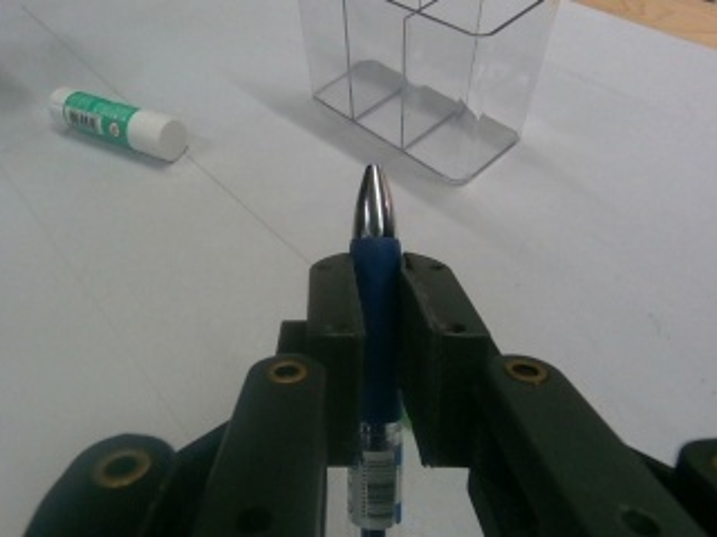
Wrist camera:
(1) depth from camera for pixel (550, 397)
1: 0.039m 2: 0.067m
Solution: 2
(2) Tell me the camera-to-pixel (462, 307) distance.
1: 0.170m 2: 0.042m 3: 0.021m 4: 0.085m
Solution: 4
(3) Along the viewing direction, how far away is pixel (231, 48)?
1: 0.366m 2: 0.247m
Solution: 1
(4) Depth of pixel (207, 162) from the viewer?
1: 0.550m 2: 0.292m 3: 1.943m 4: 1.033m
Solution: 2
